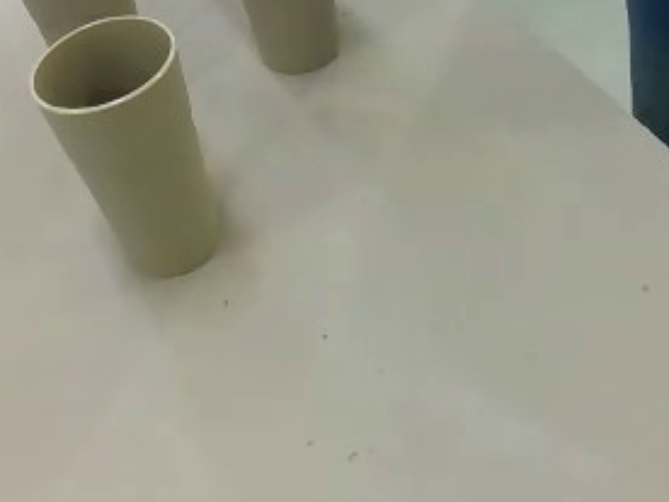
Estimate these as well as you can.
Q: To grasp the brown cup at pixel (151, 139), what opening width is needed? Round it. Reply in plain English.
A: That'd be about 7 centimetres.
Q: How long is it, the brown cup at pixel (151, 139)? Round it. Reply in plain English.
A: 17 centimetres end to end.
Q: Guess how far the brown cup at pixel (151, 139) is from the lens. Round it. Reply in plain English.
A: 48 centimetres from the camera.
